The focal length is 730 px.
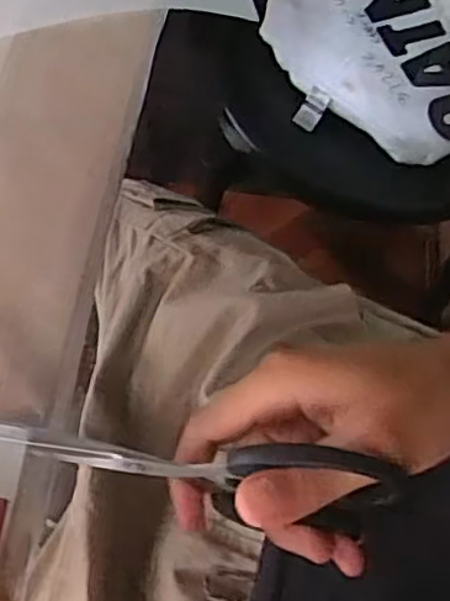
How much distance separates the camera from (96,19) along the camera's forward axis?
0.406m

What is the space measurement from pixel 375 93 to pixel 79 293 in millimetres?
572

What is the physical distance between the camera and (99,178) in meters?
0.373

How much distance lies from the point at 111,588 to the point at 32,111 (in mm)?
330

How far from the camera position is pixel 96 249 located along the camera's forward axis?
357 mm

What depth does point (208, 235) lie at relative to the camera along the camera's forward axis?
0.660m

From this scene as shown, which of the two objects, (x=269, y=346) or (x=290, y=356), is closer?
(x=290, y=356)

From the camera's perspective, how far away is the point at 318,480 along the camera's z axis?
0.280 meters

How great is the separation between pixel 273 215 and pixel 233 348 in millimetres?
624

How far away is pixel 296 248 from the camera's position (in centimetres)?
119.9

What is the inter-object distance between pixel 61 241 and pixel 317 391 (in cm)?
14.3

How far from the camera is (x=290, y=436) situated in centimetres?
32.4

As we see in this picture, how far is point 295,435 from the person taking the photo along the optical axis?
0.322m

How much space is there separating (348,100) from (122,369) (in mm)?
420

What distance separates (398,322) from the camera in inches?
24.08

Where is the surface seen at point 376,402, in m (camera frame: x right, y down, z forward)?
(0.058, 0.039, 0.296)

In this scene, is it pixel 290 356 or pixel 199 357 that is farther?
pixel 199 357

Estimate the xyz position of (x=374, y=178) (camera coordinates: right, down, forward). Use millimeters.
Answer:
(167, -139, 841)

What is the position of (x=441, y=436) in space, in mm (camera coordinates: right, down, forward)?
(85, 53, 305)

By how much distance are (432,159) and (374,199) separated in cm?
7.6
